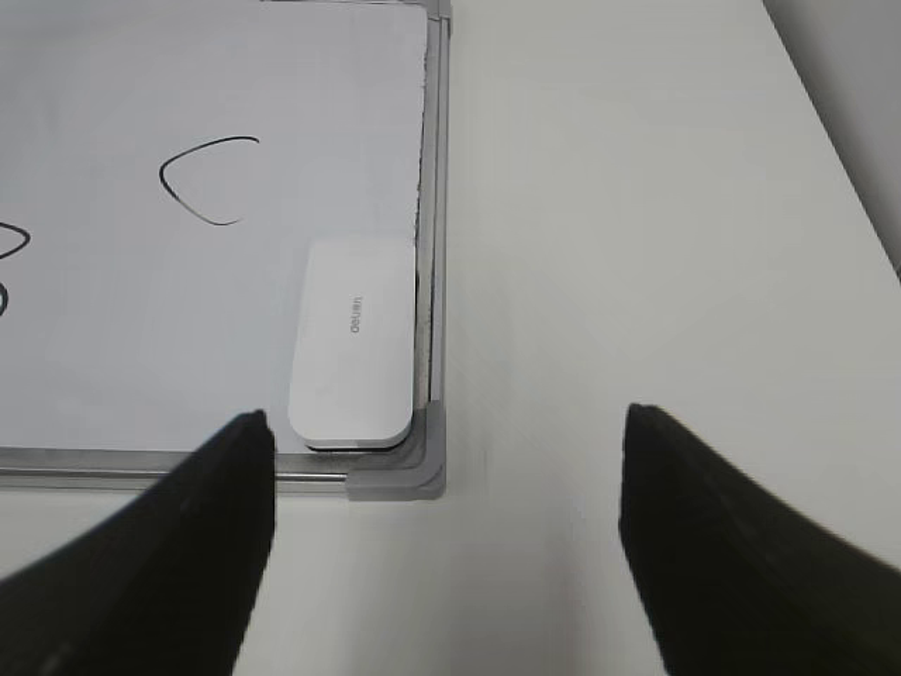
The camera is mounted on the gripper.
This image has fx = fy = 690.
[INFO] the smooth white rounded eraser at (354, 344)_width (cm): 6.6
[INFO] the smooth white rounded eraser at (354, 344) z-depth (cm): 39.3
